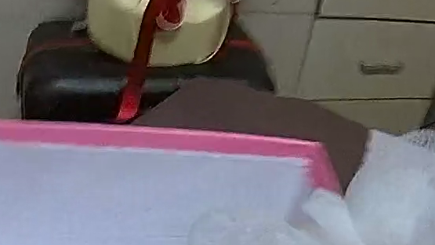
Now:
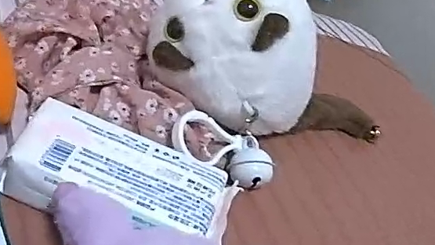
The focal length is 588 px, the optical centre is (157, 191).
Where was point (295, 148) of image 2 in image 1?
out of view
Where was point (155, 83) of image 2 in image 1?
out of view
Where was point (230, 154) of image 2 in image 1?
out of view
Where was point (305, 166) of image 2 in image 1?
out of view
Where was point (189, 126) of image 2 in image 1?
out of view
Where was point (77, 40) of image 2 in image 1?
out of view
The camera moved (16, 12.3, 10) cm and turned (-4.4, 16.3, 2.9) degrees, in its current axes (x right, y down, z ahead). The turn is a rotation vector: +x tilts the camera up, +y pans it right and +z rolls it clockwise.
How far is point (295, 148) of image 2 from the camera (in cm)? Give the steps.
Same point in image 1: out of view, so can't triangulate
Estimated depth ≈ 28.7 cm
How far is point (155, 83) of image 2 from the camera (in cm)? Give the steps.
Same point in image 1: out of view, so can't triangulate
Estimated depth ≈ 25.5 cm
